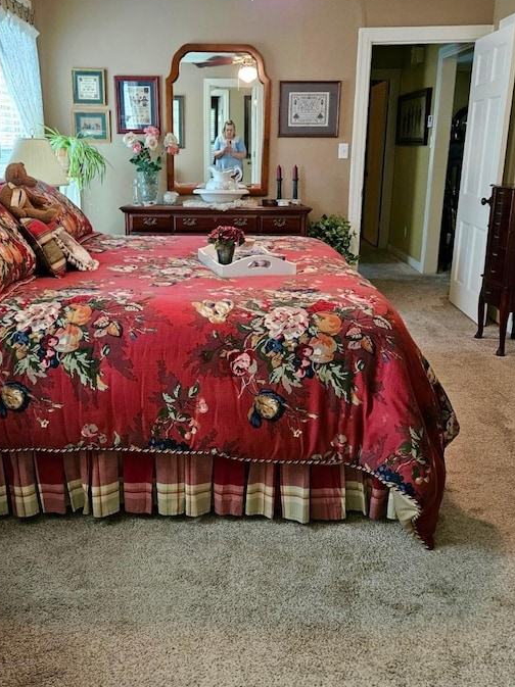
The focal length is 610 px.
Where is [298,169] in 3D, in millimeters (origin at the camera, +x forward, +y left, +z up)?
(4925, -338, 1419)

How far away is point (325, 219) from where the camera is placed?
192 inches

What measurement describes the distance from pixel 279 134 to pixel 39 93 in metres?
1.86

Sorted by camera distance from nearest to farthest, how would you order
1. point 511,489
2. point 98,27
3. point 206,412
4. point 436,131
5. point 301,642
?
point 301,642
point 206,412
point 511,489
point 98,27
point 436,131

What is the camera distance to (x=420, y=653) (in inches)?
62.0

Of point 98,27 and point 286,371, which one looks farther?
point 98,27

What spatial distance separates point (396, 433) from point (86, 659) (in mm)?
1036

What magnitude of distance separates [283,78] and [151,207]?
4.85 feet

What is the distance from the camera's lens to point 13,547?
6.36 ft

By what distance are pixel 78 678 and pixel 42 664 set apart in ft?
0.35

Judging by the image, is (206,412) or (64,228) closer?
(206,412)

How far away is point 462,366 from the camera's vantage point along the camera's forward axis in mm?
3665

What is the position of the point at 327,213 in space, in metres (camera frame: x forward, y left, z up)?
(5.03, -0.58, 1.08)

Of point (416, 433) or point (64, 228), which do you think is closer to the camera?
point (416, 433)

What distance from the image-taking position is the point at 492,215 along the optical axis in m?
4.03

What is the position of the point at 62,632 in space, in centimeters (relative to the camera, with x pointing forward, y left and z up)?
(161, 51, -76)

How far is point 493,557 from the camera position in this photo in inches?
76.6

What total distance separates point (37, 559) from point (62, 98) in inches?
158

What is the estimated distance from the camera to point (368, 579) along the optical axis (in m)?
1.84

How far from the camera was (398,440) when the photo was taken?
6.03 feet

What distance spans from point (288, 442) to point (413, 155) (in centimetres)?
563

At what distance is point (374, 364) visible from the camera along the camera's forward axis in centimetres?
189

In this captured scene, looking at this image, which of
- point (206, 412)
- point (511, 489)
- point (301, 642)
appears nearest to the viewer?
point (301, 642)
